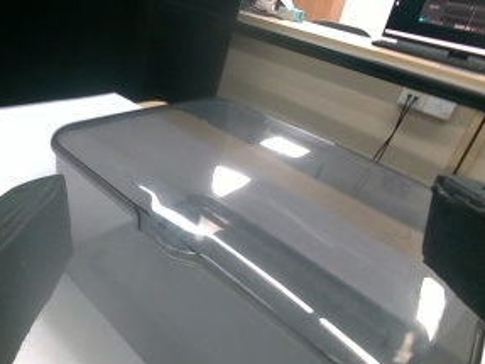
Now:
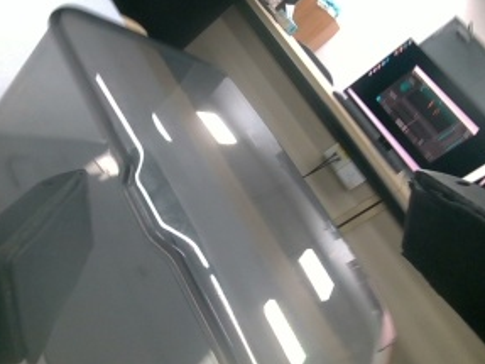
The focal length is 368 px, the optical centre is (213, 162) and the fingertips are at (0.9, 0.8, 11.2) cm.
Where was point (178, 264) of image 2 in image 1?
[203, 266]
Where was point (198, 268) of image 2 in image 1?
[228, 262]
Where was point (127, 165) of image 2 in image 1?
[137, 212]
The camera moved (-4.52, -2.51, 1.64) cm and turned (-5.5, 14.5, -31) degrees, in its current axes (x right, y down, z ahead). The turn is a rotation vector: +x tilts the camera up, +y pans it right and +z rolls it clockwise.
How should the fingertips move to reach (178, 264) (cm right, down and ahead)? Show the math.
Same point in image 1: (203, 266)
Lens distortion: small
Without the rotation = (203, 266) rotated by (5.5, -14.5, 31) degrees = (67, 189)
Parallax in x = 67 - 178 = -111 px
Pixels from centre = 67 - 213 = -146 px
Depth = (focal length * move right - pixels from centre * move ahead) / parallax = (368 * (-4.52) - (-146) * 1.64) / (-111) = (-1663.36 - (-239.44)) / (-111) = -1423.92 / (-111) = 12.8 cm
Right of the camera = (x - centre x) * depth / focal length = (178 - 213) * 12.8 / 368 = -1.2 cm
Down from the camera = (y - centre y) * depth / focal length = (264 - 162) * 12.8 / 368 = 3.5 cm
Offset = (right, down, depth) - fingertips = (-1.2, 3.5, 12.8) - (0.9, 0.8, 11.2) = (-2.1, 2.7, 1.6) cm
Is that point where the fingertips would close? no
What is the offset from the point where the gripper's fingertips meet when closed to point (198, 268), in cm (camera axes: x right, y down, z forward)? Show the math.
Same point in image 1: (228, 262)
Lens distortion: small
Without the rotation = (228, 262) rotated by (5.5, -14.5, 31) degrees = (93, 198)
Parallax in x = 93 - 198 = -105 px
Pixels from centre = 93 - 213 = -120 px
Depth = (focal length * move right - pixels from centre * move ahead) / parallax = (368 * (-4.52) - (-120) * 1.64) / (-105) = (-1663.36 - (-196.8)) / (-105) = -1466.56 / (-105) = 14.0 cm
Right of the camera = (x - centre x) * depth / focal length = (198 - 213) * 14.0 / 368 = -0.6 cm
Down from the camera = (y - centre y) * depth / focal length = (268 - 162) * 14.0 / 368 = 4.0 cm
Offset = (right, down, depth) - fingertips = (-0.6, 4.0, 14.0) - (0.9, 0.8, 11.2) = (-1.5, 3.2, 2.8) cm
Is that point where the fingertips would close? no
